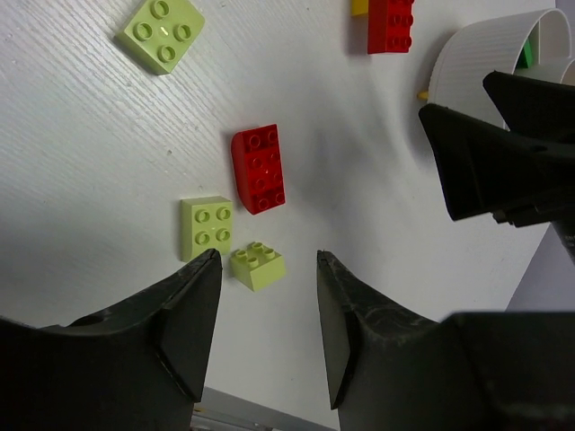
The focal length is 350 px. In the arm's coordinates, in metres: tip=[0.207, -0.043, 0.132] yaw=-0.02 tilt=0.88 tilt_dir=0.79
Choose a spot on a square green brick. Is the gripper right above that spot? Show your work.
Square green brick: at (163, 29)
Where the gripper would land: (159, 202)
Offset right in the image ≈ 0.003 m
Offset up in the image ≈ 0.104 m
Image right, in the arm's axes = (cos(yaw), sin(yaw)) = (cos(-0.02), sin(-0.02)) = (1.000, -0.020)
Image up, in the arm's axes = (-sin(yaw), cos(yaw)) = (0.020, 1.000)
Move = offset right × image right + offset up × image up = 0.003 × (1.000, -0.020) + 0.104 × (0.020, 1.000) = (0.005, 0.104) m
New position = tip + move = (0.207, -0.043) + (0.005, 0.104) = (0.212, 0.061) m
Distance to move = √(0.005² + 0.104²) = 0.104 m
Lined up (within 0.02 m)? 0.104 ≥ 0.02, so no
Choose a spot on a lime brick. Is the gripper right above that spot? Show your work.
Lime brick: at (258, 267)
Where the gripper would land: (159, 202)
Offset right in the image ≈ 0.060 m
Offset up in the image ≈ -0.055 m
Image right, in the arm's axes = (cos(yaw), sin(yaw)) = (cos(-0.02), sin(-0.02)) = (1.000, -0.020)
Image up, in the arm's axes = (-sin(yaw), cos(yaw)) = (0.020, 1.000)
Move = offset right × image right + offset up × image up = 0.060 × (1.000, -0.020) + (-0.055) × (0.020, 1.000) = (0.059, -0.056) m
New position = tip + move = (0.207, -0.043) + (0.059, -0.056) = (0.266, -0.099) m
Distance to move = √(0.059² + (-0.056)²) = 0.081 m
Lined up (within 0.02 m)? 0.081 ≥ 0.02, so no
